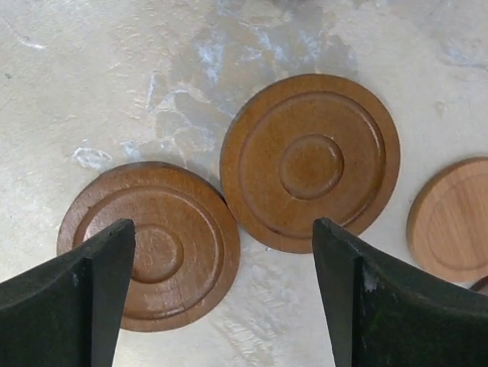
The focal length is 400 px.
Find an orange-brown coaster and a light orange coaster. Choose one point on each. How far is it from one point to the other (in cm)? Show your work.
Orange-brown coaster: at (186, 255), depth ≈ 24.4 cm
Light orange coaster: at (471, 222), depth ≈ 26.5 cm
Difference across the image ≈ 19.2 cm
Depth difference = 26.5 - 24.4 = 2.1 cm
Distance = √(difference across the image² + depth difference²) = √(19.2² + 2.1²) = 19.3 cm
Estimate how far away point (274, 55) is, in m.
0.223
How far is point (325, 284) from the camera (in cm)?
13.3
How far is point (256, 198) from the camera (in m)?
0.239
